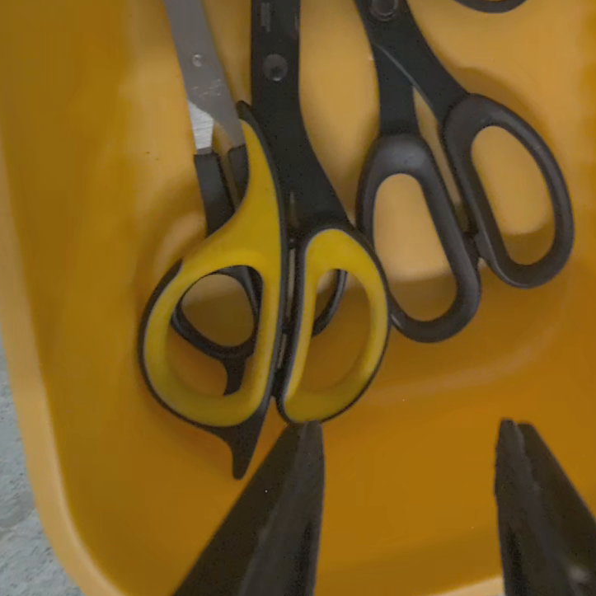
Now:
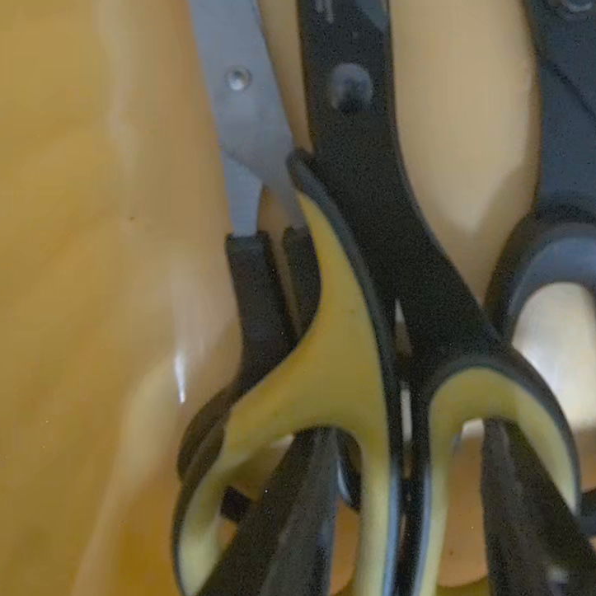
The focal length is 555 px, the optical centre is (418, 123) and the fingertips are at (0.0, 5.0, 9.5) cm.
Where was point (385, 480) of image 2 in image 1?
[277, 298]
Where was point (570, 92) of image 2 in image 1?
[388, 61]
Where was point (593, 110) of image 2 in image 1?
[402, 71]
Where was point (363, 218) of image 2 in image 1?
[278, 143]
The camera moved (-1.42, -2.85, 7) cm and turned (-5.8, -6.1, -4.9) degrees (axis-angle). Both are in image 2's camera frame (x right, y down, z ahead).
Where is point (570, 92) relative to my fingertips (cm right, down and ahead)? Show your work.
In image 1: (388, 61)
Lens distortion: small
With the camera's turn undone = (388, 61) rotated by (5.8, 6.1, 4.9) degrees = (455, 3)
Parallax in x = 455 − 570 = -115 px
Pixels from centre = 455 − 418 = 37 px
Depth = (focal length × move right − pixels from centre × move ahead) ÷ parallax = (555 × (-1.42) − 37 × 7) ÷ (-115) = (-788.1 − 259) ÷ (-115) = -1047.1 ÷ (-115) = 9.1 cm
Right of the camera = (x − centre x) × depth ÷ focal length = (570 − 418) × 9.1 ÷ 555 = 2.5 cm
Down from the camera = (y − centre y) × depth ÷ focal length = (92 − 123) × 9.1 ÷ 555 = -0.5 cm
Offset = (right, down, depth) − fingertips = (2.5, -0.5, 9.1) − (0.0, 5.0, 9.5) = (2.5, -5.5, -0.4) cm
Between the fingers? no
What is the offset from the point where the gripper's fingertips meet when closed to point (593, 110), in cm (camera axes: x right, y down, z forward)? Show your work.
In image 1: (402, 71)
Lens distortion: small
With the camera's turn undone = (402, 71) rotated by (5.8, 6.1, 4.9) degrees = (468, 15)
Parallax in x = 468 − 593 = -125 px
Pixels from centre = 468 − 418 = 50 px
Depth = (focal length × move right − pixels from centre × move ahead) ÷ parallax = (555 × (-1.42) − 50 × 7) ÷ (-125) = (-788.1 − 350) ÷ (-125) = -1138.1 ÷ (-125) = 9.1 cm
Right of the camera = (x − centre x) × depth ÷ focal length = (593 − 418) × 9.1 ÷ 555 = 2.9 cm
Down from the camera = (y − centre y) × depth ÷ focal length = (110 − 123) × 9.1 ÷ 555 = -0.2 cm
Offset = (right, down, depth) − fingertips = (2.9, -0.2, 9.1) − (0.0, 5.0, 9.5) = (2.9, -5.2, -0.4) cm
Between the fingers? no
